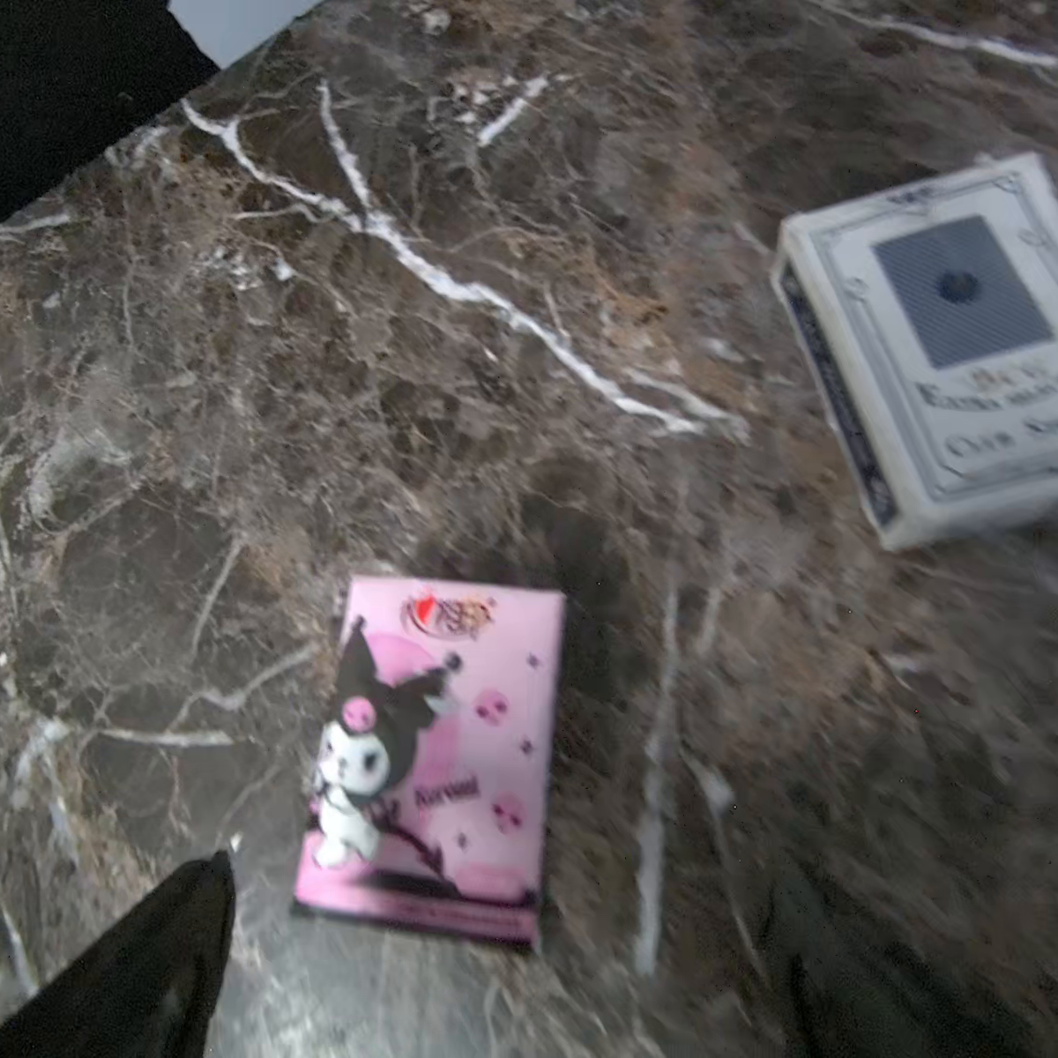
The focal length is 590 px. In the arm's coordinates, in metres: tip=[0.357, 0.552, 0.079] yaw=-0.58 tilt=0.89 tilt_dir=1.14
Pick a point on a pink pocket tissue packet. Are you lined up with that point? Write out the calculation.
Pink pocket tissue packet: pixel (440, 759)
Spot straight below the gripper: (519, 869)
Offset right in the picture ≈ -0.017 m
Offset up in the picture ≈ 0.020 m
Picture right, in the arm's axes = (cos(yaw), sin(yaw)) = (cos(-0.58), sin(-0.58)) = (0.836, -0.548)
Picture up, in the arm's axes = (-sin(yaw), cos(yaw)) = (0.548, 0.836)
Move = offset right × picture right + offset up × picture up = -0.017 × (0.836, -0.548) + 0.020 × (0.548, 0.836) = (-0.003, 0.026) m
Goal = tip + move = (0.357, 0.552) + (-0.003, 0.026) = (0.354, 0.578) m
Distance to move = √((-0.003)² + 0.026²) = 0.026 m
Lined up (within 0.02 m)? 0.026 ≥ 0.02, so no
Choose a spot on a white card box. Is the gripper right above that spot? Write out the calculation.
White card box: pixel (989, 348)
Spot straight below the gripper: (519, 869)
Offset right in the picture ≈ 0.118 m
Offset up in the picture ≈ 0.108 m
Picture right, in the arm's axes = (cos(yaw), sin(yaw)) = (cos(-0.58), sin(-0.58)) = (0.836, -0.548)
Picture up, in the arm's axes = (-sin(yaw), cos(yaw)) = (0.548, 0.836)
Move = offset right × picture right + offset up × picture up = 0.118 × (0.836, -0.548) + 0.108 × (0.548, 0.836) = (0.158, 0.026) m
Goal = tip + move = (0.357, 0.552) + (0.158, 0.026) = (0.515, 0.578) m
Distance to move = √(0.158² + 0.026²) = 0.160 m
Lined up (within 0.02 m)? 0.160 ≥ 0.02, so no
